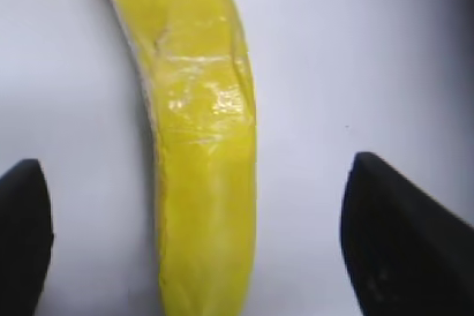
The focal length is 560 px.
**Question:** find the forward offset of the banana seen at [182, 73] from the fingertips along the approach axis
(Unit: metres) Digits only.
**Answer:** 0.041

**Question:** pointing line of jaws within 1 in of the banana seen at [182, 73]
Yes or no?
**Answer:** yes

